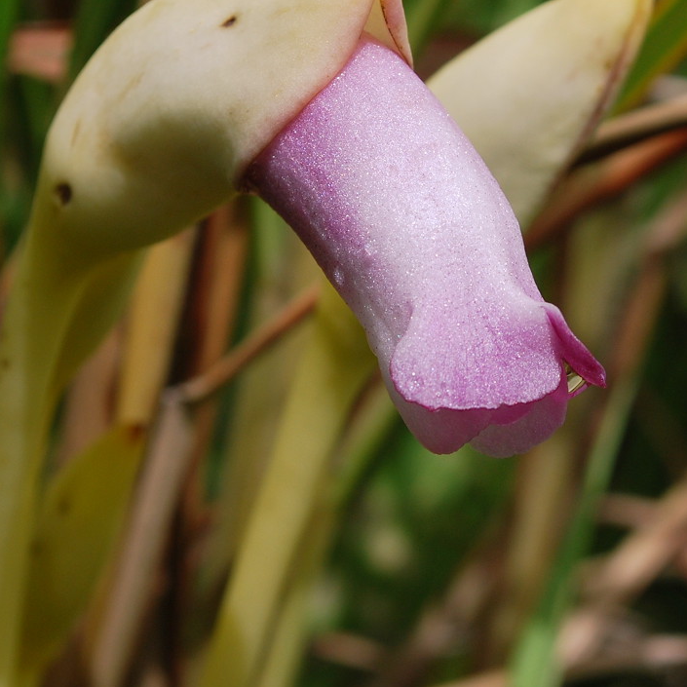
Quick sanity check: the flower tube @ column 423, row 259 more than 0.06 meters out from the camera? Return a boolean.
true

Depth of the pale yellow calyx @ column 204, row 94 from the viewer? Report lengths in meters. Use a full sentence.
The distance from the camera to the pale yellow calyx @ column 204, row 94 is 0.088 meters.

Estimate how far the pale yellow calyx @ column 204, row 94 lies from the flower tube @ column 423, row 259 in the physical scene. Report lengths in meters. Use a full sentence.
Taking depth into account, the flower tube @ column 423, row 259 and the pale yellow calyx @ column 204, row 94 are 0.016 meters apart.

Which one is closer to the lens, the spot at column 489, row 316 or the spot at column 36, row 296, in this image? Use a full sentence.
Between the spot at column 489, row 316 and the spot at column 36, row 296, the lens is nearest to the spot at column 489, row 316.

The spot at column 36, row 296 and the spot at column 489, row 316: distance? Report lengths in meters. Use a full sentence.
The spot at column 489, row 316 lies at a distance from the spot at column 36, row 296 of about 0.035 meters.

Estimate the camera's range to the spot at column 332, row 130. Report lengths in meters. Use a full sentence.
From the viewpoint of this photo, the spot at column 332, row 130 is 0.086 meters away.

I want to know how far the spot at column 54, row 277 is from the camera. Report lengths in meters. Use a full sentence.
The spot at column 54, row 277 has a depth from the camera of 0.102 meters.

